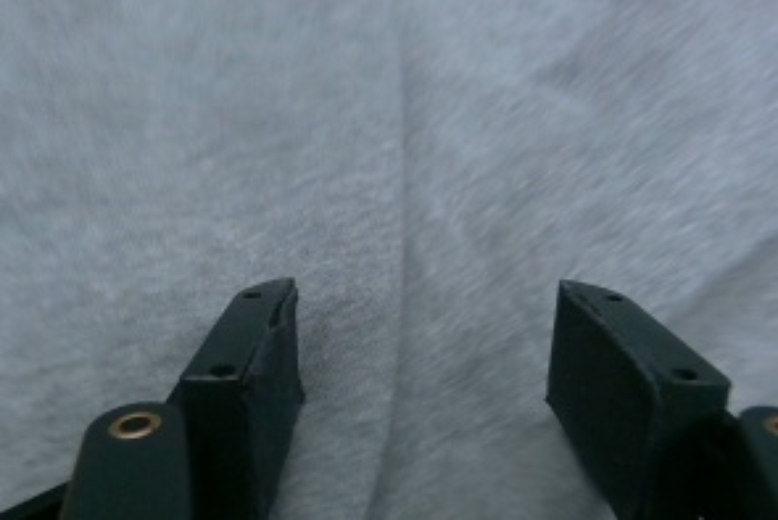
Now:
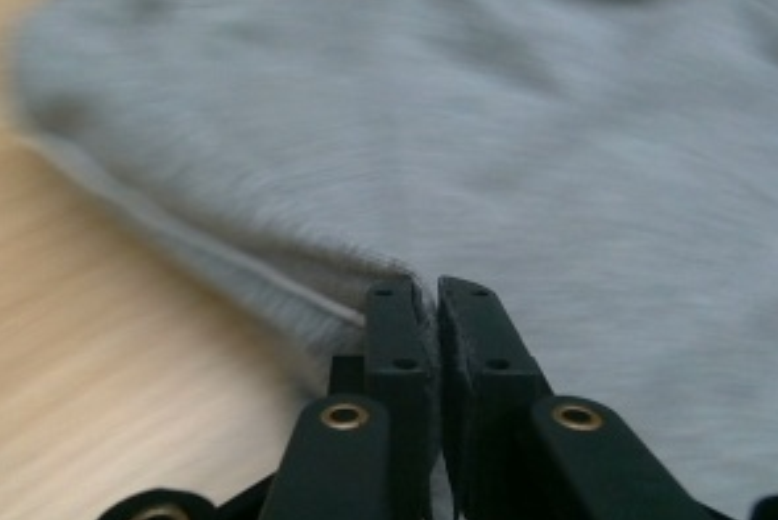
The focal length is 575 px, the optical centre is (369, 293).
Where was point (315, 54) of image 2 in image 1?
out of view
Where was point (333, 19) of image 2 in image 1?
out of view
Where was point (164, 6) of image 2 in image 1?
out of view
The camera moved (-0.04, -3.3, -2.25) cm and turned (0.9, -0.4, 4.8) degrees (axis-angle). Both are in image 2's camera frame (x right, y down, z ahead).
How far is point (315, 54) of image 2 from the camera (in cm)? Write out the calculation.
In image 1: out of view, so can't triangulate
Depth ≈ 21.5 cm
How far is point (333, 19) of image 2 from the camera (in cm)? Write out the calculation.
In image 1: out of view, so can't triangulate
Depth ≈ 22.5 cm
